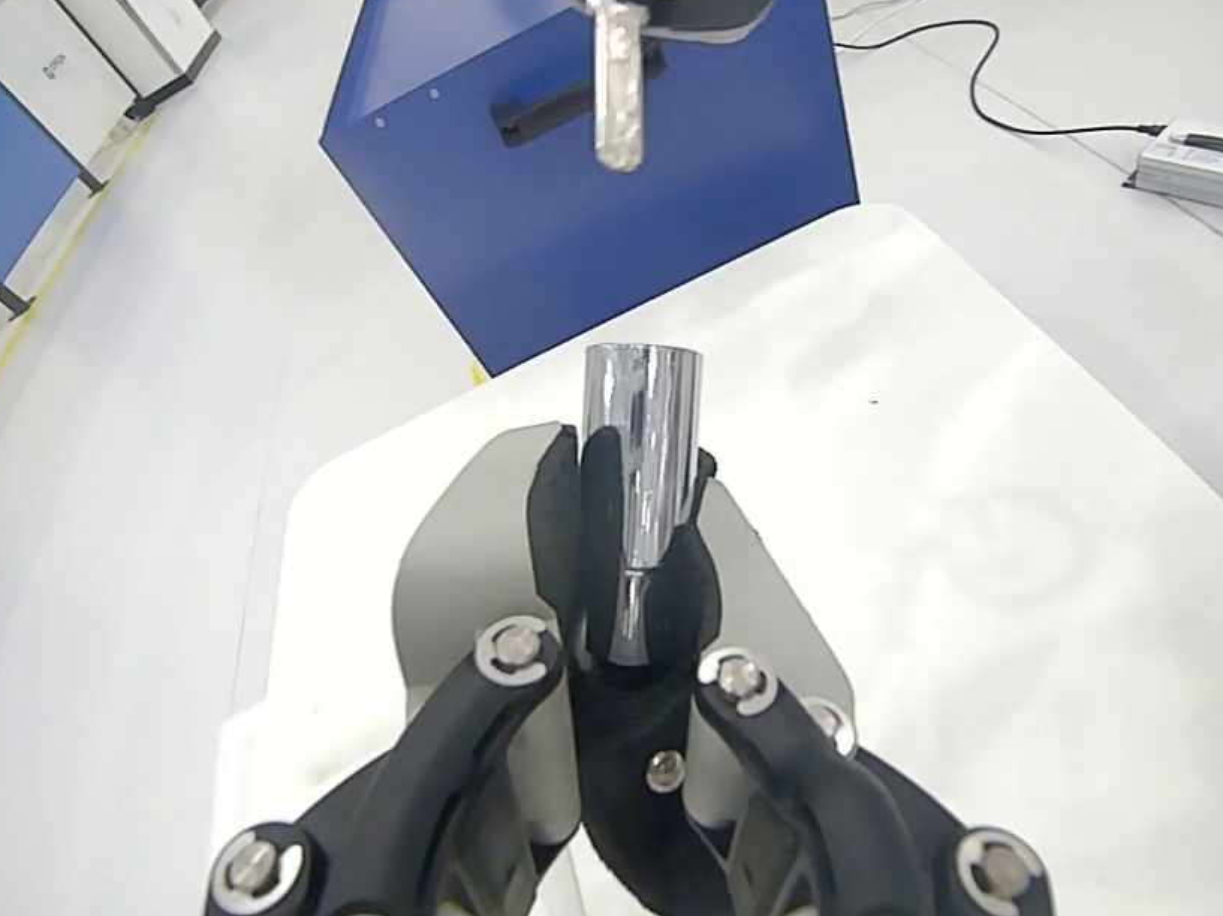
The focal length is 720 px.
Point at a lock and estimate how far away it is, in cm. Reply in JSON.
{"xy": [639, 445], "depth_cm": 11.1}
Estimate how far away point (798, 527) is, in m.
0.44
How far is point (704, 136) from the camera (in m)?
0.60
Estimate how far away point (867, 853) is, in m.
0.07
